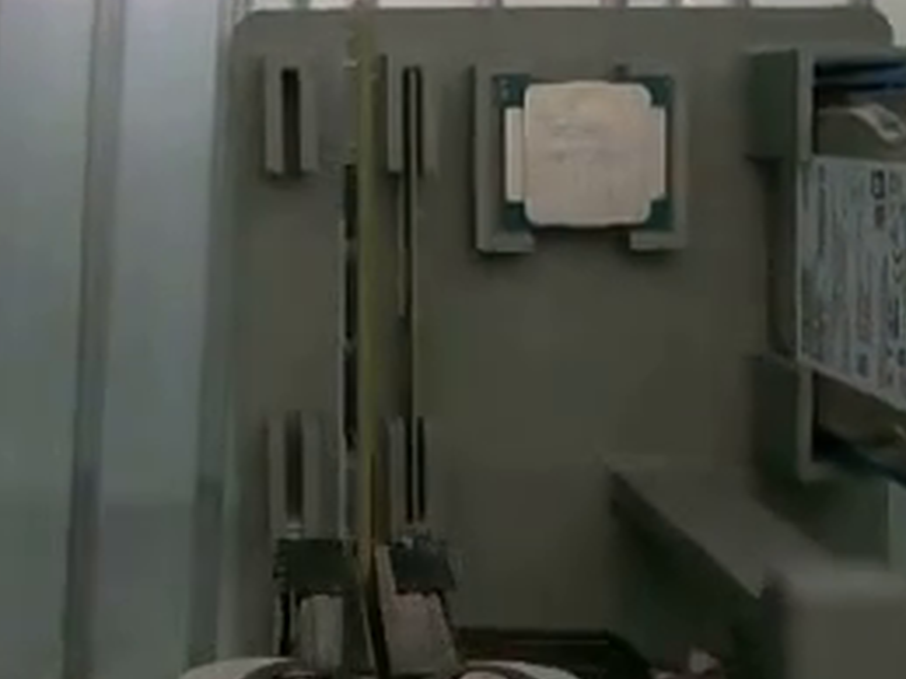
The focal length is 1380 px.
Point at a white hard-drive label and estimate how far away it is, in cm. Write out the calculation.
Location: (858, 204)
Endpoints: (857, 385), (861, 161)
Size in pixels = sqrt((861 - 857)^2 + (385 - 161)^2) = 224 px
True size ≈ 6.1 cm
Distance = focal length * true size / size in pixels = 1380 * 6.1 / 224 = 37.6 cm
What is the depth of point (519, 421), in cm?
43.4
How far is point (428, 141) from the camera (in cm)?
40.8
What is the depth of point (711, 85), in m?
0.435
